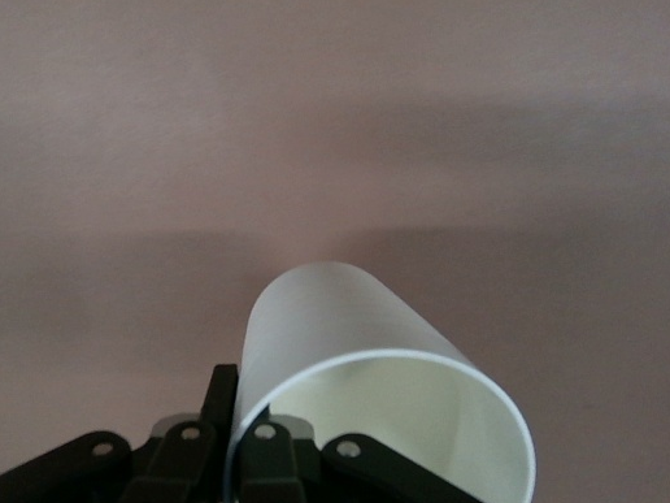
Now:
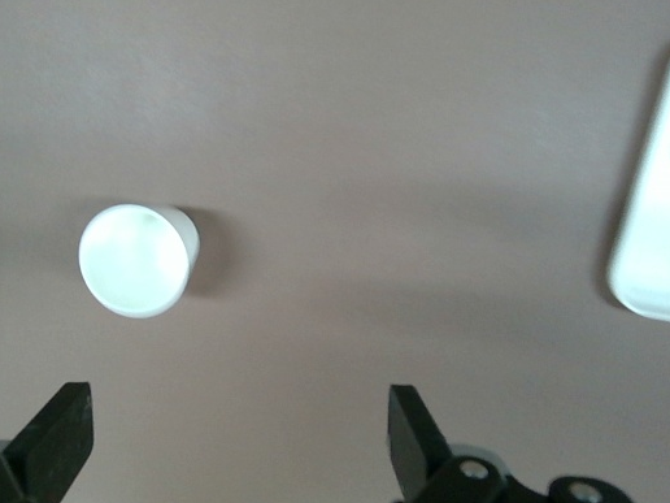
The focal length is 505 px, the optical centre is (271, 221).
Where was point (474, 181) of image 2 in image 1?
[571, 245]
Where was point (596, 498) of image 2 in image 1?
on the gripper
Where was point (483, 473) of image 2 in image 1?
on the gripper
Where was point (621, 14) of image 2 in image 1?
out of view
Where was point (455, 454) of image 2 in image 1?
on the gripper
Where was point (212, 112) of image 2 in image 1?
[159, 192]
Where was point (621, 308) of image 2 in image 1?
out of view
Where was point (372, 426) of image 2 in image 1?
out of view
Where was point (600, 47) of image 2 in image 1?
out of view
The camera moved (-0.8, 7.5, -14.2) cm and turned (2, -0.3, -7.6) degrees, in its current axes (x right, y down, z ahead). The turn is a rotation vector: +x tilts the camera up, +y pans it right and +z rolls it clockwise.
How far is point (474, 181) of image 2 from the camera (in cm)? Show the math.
Same point in image 1: (571, 245)
Lens distortion: small
With the camera's turn undone = (571, 245) rotated by (-2, 0.3, 7.6) degrees = (569, 303)
Disparity in y = 303 - 181 = 122 px
Pixels from centre = 303 - 221 = 82 px
Depth = (focal length × move down - pixels from centre × move ahead) / disparity = (505 × 7.5 - 82 × (-14.2)) / 122 = (3787.5 - (-1164.4)) / 122 = 4951.9 / 122 = 40.6 cm
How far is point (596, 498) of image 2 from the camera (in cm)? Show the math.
Same point in image 1: it moves with the camera, so can't triangulate
Depth by eye ≈ 9.2 cm
